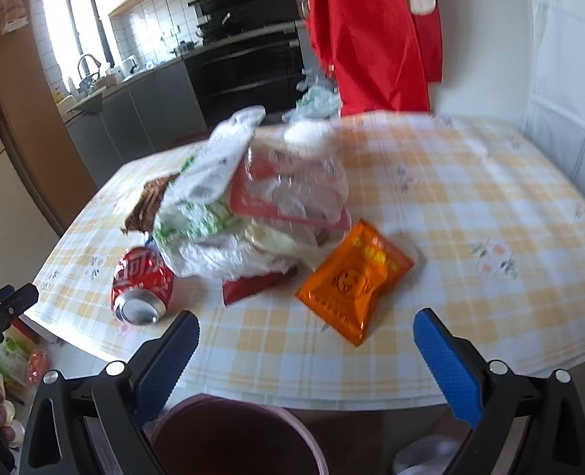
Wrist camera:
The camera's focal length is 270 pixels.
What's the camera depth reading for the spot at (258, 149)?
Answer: 29.1 cm.
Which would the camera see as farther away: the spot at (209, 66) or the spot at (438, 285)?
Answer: The spot at (209, 66).
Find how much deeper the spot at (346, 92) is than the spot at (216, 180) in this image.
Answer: 30.3 cm.
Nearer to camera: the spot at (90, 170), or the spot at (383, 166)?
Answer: The spot at (383, 166).
